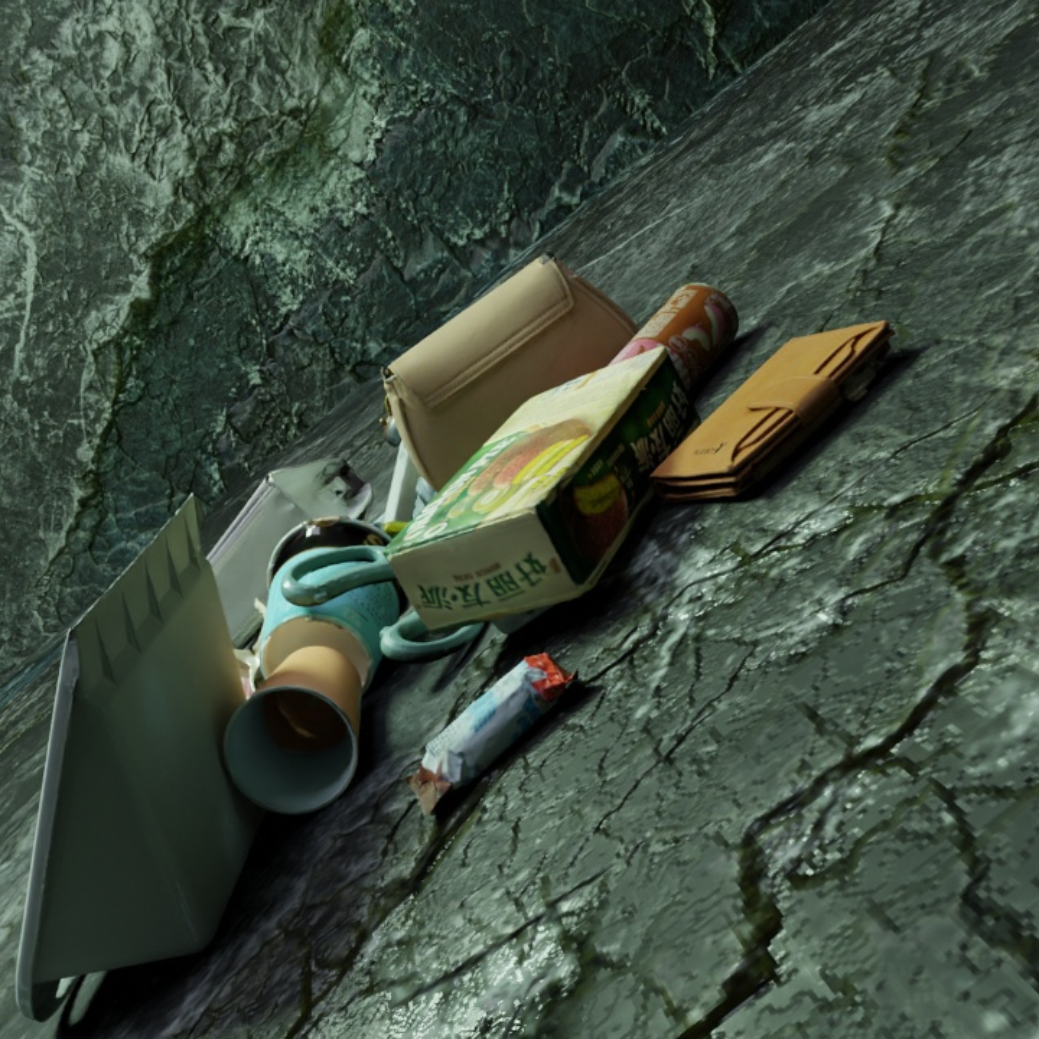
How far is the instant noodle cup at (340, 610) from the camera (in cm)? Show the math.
Edges: (365, 521), (365, 686)
Actual span ≈ 11.7 cm
Span in pixels = 686 - 521 = 165 px
Focal length ≈ 1320 px
Distance = focal length * actual span / span in pixels = 1320 * 11.7 / 165 = 93.6 cm
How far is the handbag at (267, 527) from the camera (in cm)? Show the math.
Edges: (368, 484), (231, 638)
Actual span ≈ 19.2 cm
Span in pixels = sqrt((368 - 231)^2 + (638 - 484)^2) = 206 px
Distance = focal length * actual span / span in pixels = 1320 * 19.2 / 206 = 123.0 cm
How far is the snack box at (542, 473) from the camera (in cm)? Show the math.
Edges: (674, 364), (428, 627)
Actual span ≈ 22.5 cm
Span in pixels = sqrt((674 - 428)^2 + (627 - 364)^2) = 360 px
Distance = focal length * actual span / span in pixels = 1320 * 22.5 / 360 = 82.5 cm
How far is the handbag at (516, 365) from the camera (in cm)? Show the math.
Edges: (400, 438), (599, 290)
Actual span ≈ 19.8 cm
Span in pixels = sqrt((599 - 400)^2 + (438 - 290)^2) = 248 px
Distance = focal length * actual span / span in pixels = 1320 * 19.8 / 248 = 105.4 cm
